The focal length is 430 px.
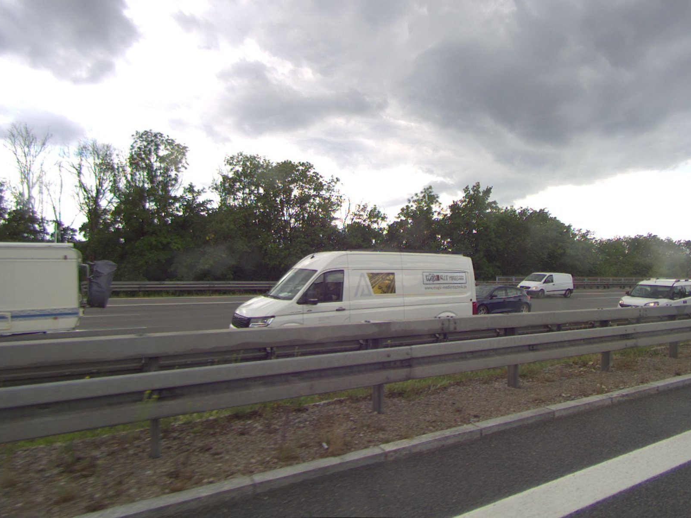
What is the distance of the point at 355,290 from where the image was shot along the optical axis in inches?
401

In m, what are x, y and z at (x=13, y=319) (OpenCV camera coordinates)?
(-7.95, 1.39, 10.29)

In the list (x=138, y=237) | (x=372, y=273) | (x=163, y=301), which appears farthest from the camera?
(x=138, y=237)

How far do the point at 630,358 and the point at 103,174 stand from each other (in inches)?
2235

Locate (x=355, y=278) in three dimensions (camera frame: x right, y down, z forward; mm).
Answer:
(248, 453, 10213)

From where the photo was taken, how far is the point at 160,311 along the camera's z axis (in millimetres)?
17816

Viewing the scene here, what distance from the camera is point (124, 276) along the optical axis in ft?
38.2

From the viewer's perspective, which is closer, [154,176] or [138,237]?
[138,237]

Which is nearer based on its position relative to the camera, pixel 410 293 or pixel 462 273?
pixel 410 293

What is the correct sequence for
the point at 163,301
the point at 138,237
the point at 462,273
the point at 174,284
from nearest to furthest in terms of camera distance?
the point at 462,273 < the point at 163,301 < the point at 174,284 < the point at 138,237

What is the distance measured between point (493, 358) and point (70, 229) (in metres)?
78.2

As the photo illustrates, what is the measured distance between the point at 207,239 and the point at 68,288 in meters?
49.3

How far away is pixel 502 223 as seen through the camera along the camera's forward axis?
50.3 metres

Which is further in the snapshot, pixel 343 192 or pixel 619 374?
pixel 343 192

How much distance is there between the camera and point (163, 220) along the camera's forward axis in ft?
167

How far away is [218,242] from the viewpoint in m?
53.4

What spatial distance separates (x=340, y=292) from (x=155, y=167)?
55.3 metres

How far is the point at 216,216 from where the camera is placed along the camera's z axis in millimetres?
56020

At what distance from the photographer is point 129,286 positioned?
12.1 metres

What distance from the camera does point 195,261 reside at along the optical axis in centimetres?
4831

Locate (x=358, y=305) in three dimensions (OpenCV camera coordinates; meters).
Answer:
(0.30, 1.07, 10.16)

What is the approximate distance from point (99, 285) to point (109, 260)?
1.15m

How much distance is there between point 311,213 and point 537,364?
50761 millimetres
